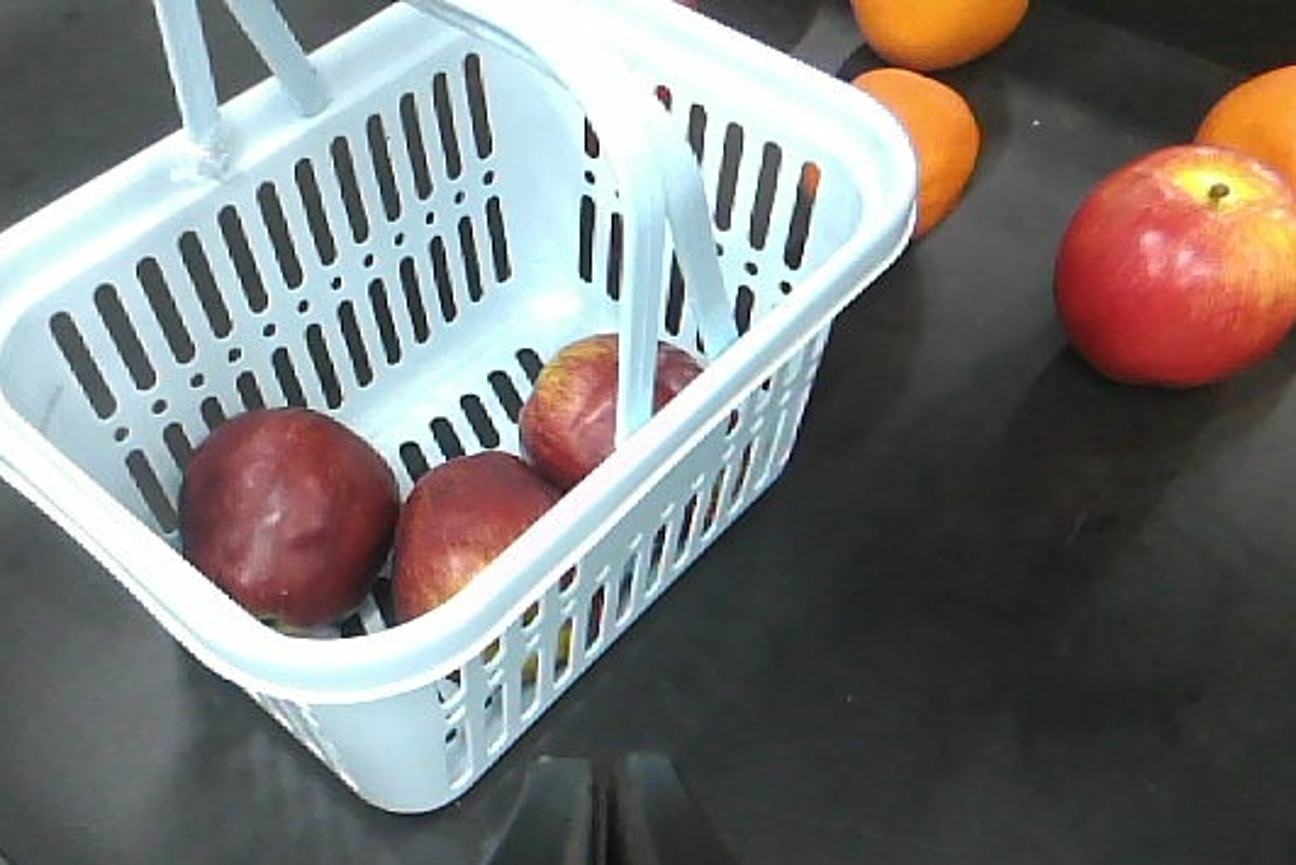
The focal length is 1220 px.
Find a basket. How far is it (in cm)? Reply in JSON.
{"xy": [405, 666], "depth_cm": 28.2}
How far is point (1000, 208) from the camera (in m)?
0.58
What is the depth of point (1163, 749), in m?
0.43
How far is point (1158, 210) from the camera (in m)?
0.45
